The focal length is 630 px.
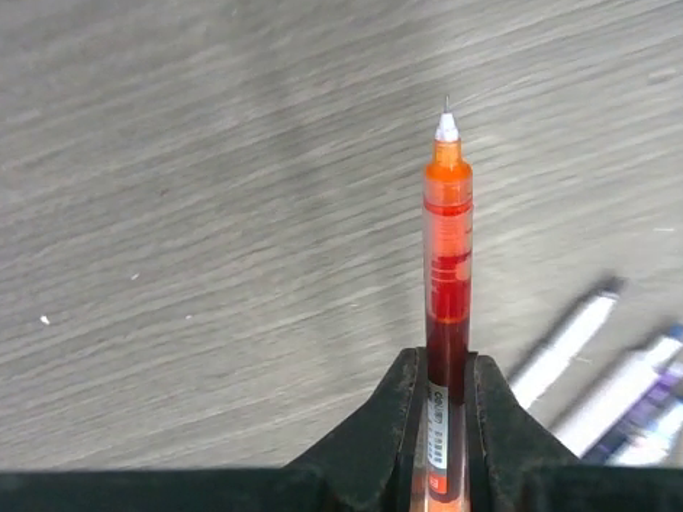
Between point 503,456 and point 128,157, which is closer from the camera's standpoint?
point 503,456

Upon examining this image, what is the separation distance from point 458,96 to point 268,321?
0.332 feet

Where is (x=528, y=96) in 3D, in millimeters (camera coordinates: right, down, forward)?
(60, -51, 197)

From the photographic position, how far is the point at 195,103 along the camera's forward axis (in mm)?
208

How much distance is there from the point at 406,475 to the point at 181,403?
6.41 inches

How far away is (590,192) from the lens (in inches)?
8.04

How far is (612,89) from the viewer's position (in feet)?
0.636

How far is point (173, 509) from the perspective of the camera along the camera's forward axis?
0.113 ft

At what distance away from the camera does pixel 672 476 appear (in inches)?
1.24

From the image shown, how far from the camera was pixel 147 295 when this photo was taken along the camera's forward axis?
9.03 inches

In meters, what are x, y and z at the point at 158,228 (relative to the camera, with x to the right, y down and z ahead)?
(-0.059, -0.009, 0.222)

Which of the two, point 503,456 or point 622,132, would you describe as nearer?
point 503,456

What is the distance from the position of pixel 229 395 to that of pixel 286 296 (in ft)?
0.149

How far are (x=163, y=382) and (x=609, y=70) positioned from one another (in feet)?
0.620

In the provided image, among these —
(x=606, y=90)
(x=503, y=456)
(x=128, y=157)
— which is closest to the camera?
(x=503, y=456)

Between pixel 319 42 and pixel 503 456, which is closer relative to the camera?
pixel 503 456

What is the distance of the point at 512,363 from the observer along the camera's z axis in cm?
22.6

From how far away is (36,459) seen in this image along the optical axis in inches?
9.99

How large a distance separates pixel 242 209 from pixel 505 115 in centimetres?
9.2

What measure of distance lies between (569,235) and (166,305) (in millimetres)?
142

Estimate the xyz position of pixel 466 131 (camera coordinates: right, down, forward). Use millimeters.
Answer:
(41, -40, 202)

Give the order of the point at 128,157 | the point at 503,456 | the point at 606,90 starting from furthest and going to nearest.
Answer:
the point at 128,157
the point at 606,90
the point at 503,456

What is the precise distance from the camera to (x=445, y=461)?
148 millimetres
